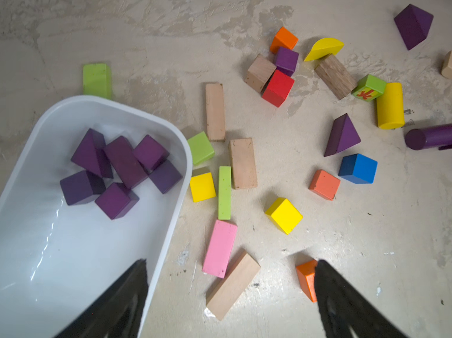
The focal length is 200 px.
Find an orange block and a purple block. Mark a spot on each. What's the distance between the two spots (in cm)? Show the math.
Orange block: at (324, 184), depth: about 26.1 cm
Purple block: at (89, 157), depth: about 22.8 cm
Offset in the image plane: about 28.9 cm
Depth offset = 26.1 - 22.8 = 3.3 cm
Distance = sqrt(offset in the image plane^2 + depth offset^2) = sqrt(28.9^2 + 3.3^2) = 29.1 cm
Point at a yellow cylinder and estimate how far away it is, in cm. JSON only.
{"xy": [389, 101], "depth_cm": 27.6}
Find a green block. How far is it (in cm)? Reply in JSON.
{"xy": [97, 75], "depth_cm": 25.6}
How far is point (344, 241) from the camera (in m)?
0.27
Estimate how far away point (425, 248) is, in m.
0.28
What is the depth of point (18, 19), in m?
0.27
